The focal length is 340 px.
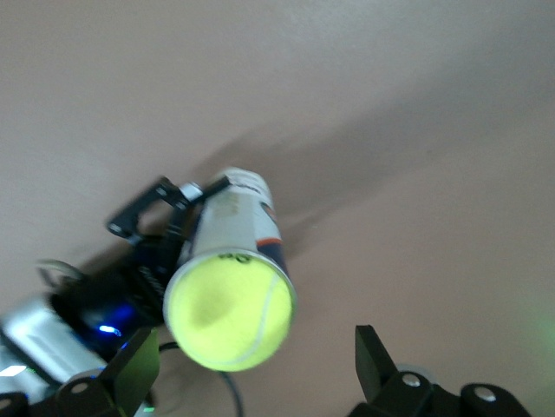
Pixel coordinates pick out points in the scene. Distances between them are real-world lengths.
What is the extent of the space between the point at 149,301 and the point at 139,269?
0.027m

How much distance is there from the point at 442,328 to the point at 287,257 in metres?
0.250

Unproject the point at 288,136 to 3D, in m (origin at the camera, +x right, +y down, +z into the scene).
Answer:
(0.010, -0.080, 0.367)

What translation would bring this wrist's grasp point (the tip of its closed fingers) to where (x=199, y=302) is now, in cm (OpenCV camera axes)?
(-3.2, -1.0, 1.7)

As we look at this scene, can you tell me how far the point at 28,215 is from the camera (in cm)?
36.8

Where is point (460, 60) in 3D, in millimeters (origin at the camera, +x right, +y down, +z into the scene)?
(194, -160, 357)

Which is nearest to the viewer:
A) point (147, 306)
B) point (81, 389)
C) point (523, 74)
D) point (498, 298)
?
point (81, 389)

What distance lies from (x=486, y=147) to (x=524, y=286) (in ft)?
0.700

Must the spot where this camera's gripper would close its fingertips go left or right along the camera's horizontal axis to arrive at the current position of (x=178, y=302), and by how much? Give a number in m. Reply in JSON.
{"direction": "left", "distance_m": 0.044}

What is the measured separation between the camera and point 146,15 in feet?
1.051

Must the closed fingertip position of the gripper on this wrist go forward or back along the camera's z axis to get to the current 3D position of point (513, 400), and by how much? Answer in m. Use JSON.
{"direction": "back", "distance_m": 0.070}

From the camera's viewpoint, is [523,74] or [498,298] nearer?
[523,74]

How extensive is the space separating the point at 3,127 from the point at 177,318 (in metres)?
0.309

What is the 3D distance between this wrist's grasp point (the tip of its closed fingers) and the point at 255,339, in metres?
0.025

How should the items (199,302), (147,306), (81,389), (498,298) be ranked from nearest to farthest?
(81,389) < (199,302) < (147,306) < (498,298)

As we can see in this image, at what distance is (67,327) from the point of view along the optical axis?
24.7 cm

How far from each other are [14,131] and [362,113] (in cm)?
36.3

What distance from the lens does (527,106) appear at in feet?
1.240

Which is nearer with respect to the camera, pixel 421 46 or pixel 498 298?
pixel 421 46

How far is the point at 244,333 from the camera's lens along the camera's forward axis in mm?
184

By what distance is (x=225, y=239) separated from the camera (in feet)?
0.627

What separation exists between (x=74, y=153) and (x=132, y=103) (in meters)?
0.082

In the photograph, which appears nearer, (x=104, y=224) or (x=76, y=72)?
(x=76, y=72)

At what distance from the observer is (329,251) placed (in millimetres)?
416

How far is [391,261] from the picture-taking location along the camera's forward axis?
42.9cm

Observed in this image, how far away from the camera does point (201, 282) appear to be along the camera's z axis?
0.591 ft

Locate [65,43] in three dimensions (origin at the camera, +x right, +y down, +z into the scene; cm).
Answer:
(-20.7, -16.0, 32.1)
